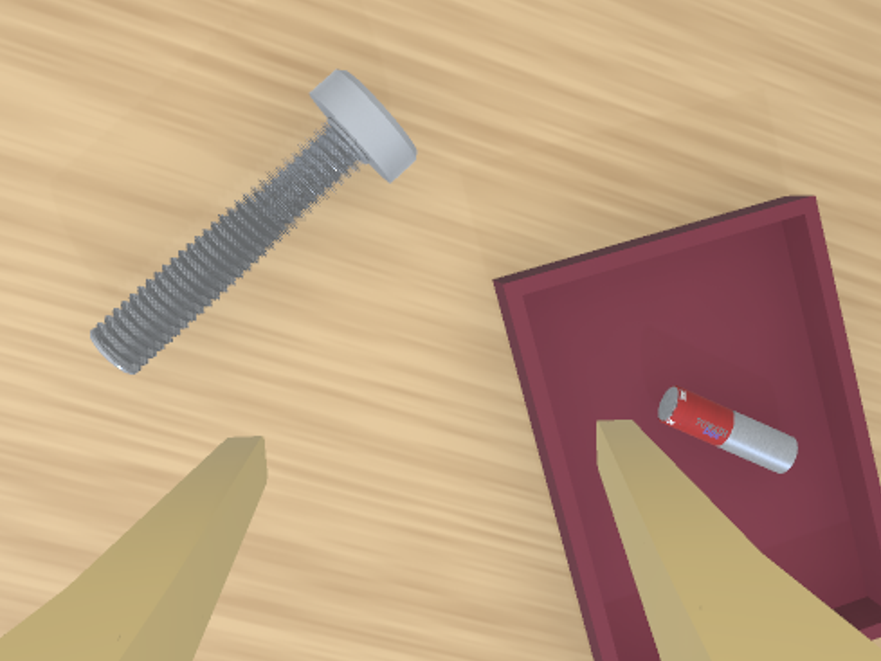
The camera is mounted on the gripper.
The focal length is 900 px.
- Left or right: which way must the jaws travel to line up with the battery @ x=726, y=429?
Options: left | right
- right
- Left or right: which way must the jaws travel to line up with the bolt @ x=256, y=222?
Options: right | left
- left
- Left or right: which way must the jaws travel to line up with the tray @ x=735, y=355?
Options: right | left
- right
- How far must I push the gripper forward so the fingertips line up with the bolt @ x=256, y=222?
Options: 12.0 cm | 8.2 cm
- 12.0 cm
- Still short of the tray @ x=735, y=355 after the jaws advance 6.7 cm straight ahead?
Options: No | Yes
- Yes
